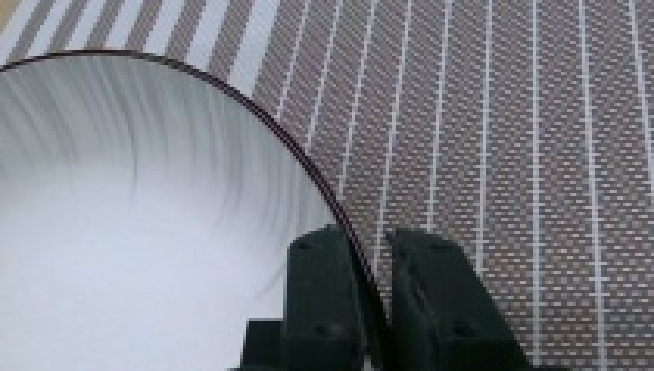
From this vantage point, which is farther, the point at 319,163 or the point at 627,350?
the point at 319,163

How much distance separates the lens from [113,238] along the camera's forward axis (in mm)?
163

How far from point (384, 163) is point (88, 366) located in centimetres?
9.3

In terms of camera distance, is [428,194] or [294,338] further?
[428,194]

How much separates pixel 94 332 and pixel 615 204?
0.412ft

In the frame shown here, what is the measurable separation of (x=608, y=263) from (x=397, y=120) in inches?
2.87

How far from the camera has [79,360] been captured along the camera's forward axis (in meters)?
0.159

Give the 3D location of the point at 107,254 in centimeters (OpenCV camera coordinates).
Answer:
(-5.4, 1.7, 16.3)

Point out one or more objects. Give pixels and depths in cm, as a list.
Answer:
- placemat (618,101): 17.3 cm
- plate (70,272): 16.6 cm

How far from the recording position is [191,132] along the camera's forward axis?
14.5 centimetres

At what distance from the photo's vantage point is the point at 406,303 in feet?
0.282

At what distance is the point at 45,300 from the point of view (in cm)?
16.7

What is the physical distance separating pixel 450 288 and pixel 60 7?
0.282 metres

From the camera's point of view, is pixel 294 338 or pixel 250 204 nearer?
pixel 294 338

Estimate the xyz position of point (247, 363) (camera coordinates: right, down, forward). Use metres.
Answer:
(-0.009, 0.021, 0.079)

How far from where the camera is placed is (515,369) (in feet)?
0.240

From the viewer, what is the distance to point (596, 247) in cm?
15.1

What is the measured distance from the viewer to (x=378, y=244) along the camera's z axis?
0.564 ft
